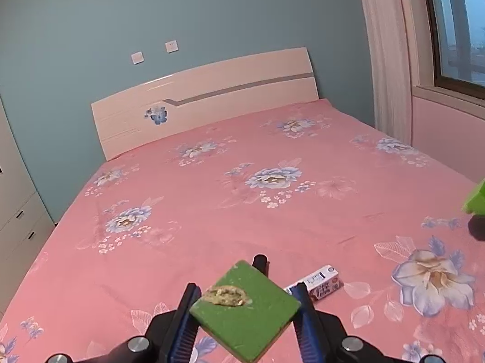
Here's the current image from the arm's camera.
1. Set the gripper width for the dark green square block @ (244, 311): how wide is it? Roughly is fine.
29 mm
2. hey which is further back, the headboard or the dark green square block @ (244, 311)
The headboard
